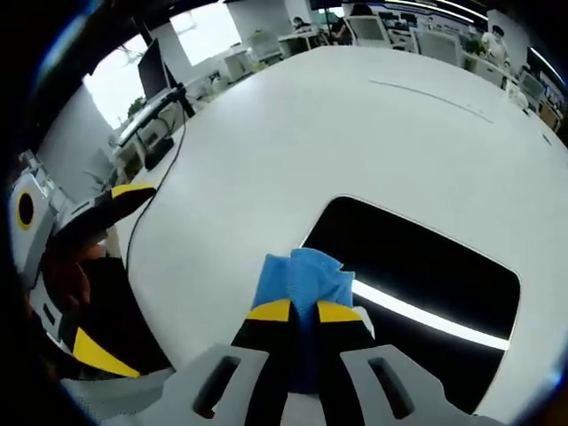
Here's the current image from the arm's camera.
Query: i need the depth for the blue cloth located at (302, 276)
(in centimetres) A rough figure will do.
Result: 11 cm
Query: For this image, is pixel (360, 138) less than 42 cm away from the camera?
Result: yes
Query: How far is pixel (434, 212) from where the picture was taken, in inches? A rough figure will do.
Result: 5 in
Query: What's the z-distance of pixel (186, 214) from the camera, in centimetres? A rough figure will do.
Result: 22 cm
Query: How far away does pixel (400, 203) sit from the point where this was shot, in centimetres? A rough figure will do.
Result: 15 cm
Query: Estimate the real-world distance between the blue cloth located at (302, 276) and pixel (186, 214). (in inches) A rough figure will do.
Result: 7 in
